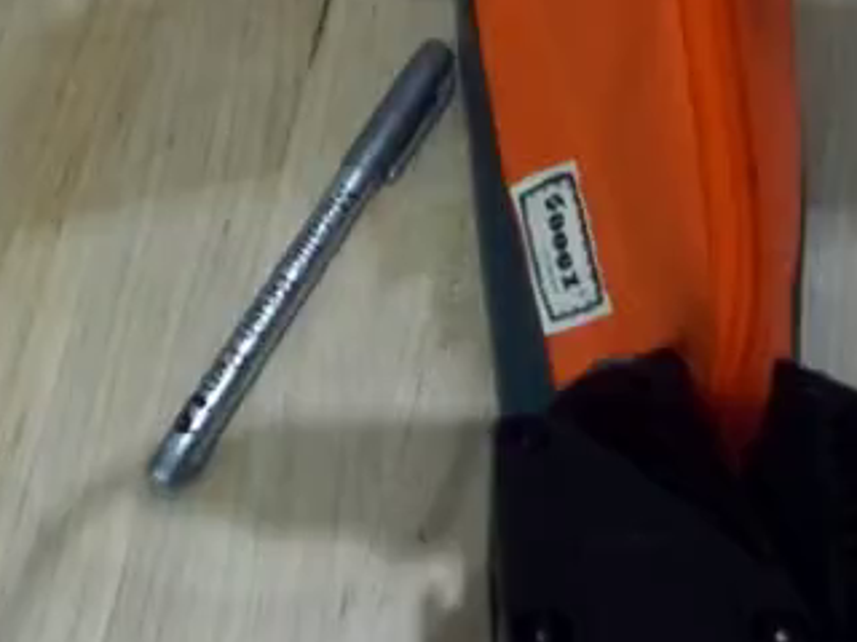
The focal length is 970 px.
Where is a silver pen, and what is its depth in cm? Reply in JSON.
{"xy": [293, 271], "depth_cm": 26.3}
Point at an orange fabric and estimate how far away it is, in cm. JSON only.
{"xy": [628, 132], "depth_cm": 20.3}
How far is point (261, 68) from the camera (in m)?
0.285
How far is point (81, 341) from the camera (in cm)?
26.6
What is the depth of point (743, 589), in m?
0.111
